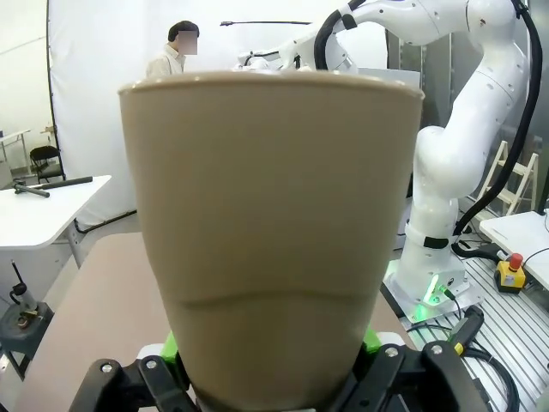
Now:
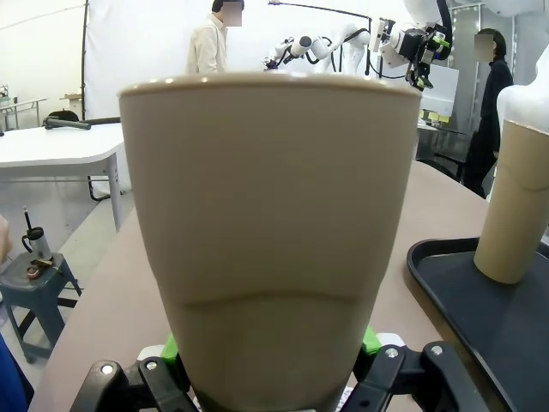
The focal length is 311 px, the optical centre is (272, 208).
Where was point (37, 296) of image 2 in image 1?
[28, 343]
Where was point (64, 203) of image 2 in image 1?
hidden
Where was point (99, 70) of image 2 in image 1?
[67, 110]
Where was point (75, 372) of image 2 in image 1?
out of view
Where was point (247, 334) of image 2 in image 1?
on the gripper
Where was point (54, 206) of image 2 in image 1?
hidden
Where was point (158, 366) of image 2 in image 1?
on the gripper
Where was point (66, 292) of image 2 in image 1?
hidden
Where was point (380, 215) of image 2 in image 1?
on the gripper
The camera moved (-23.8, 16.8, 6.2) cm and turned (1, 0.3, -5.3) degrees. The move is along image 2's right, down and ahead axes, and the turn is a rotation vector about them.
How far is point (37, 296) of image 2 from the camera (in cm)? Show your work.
In image 1: (28, 343)
Lens distortion: too large to triangulate
Depth ≈ 81.8 cm
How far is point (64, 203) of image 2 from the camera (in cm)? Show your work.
In image 1: hidden, so can't triangulate
Depth ≈ 244.3 cm
